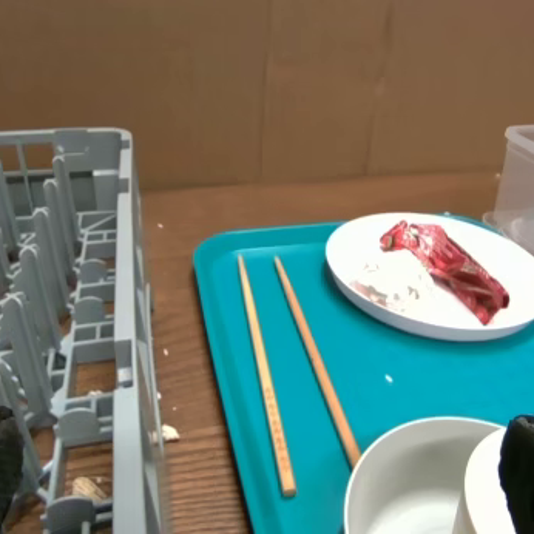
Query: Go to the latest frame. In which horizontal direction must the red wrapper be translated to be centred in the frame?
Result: Left
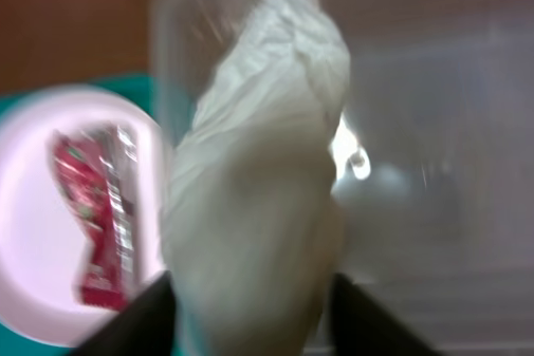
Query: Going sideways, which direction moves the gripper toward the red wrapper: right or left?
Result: Left
